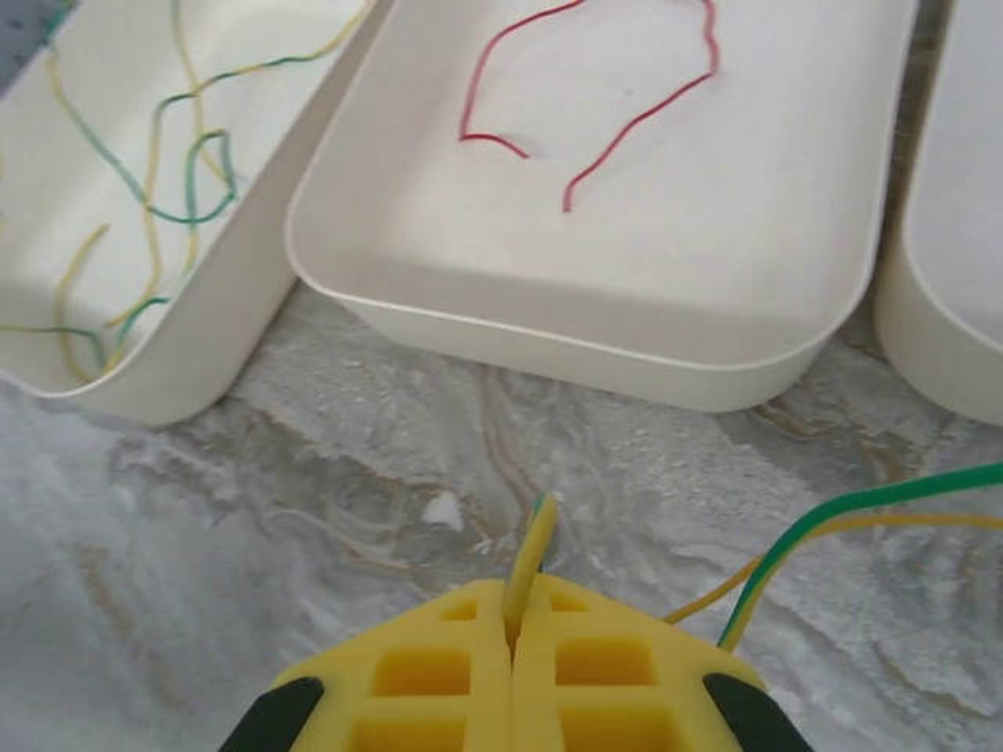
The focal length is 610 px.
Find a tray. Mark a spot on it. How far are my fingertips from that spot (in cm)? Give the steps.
Where the fingertips would meet: pixel (510, 608), depth: about 9.3 cm
Tray: pixel (709, 259), depth: about 30.9 cm
Forward = object depth - fingertip depth = 30.9 - 9.3 = 21.6 cm
Right of the fingertips: about 10.3 cm
Down from the fingertips: about -9.5 cm
Total distance = sqrt(forward^2 + right^2 + down^2) = sqrt(21.6^2 + 10.3^2 + (-9.5)^2) = 25.7 cm
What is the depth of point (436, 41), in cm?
37.0
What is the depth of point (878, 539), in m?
0.25
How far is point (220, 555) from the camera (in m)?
0.33
